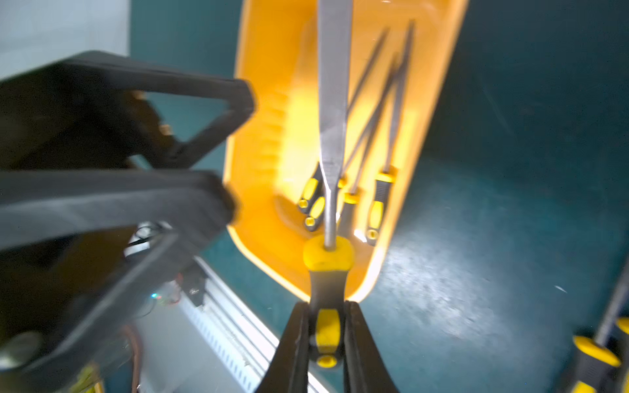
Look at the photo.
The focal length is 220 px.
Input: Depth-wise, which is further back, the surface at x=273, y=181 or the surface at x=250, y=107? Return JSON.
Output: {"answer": "surface at x=273, y=181"}
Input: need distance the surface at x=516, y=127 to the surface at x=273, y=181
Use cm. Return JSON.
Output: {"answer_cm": 21.5}
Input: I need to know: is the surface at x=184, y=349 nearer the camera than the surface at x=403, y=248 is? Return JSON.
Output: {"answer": false}
